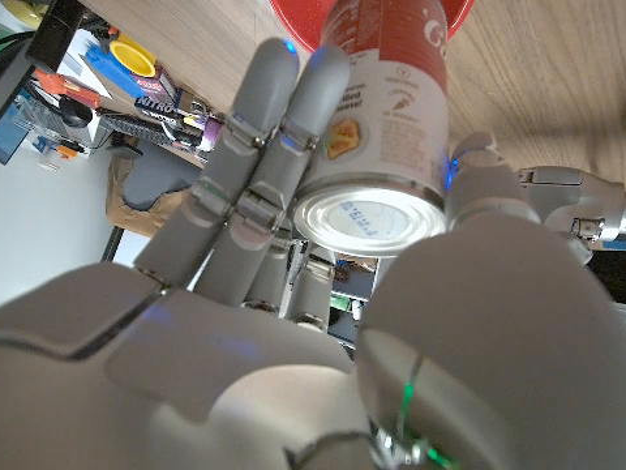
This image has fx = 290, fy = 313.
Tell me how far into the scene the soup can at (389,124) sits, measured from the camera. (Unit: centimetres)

10.1 centimetres

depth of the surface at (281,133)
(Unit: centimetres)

9.4 centimetres

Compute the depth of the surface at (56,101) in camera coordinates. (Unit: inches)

41.3 inches

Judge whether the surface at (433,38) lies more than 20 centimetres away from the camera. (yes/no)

no

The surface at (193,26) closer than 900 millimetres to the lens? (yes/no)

yes

